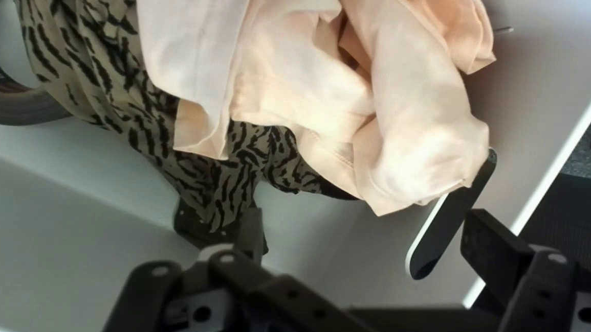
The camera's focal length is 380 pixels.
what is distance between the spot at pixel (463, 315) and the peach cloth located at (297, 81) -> 13.2 cm
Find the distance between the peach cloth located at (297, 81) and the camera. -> 19.1 cm
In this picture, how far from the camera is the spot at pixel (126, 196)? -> 32.4 cm
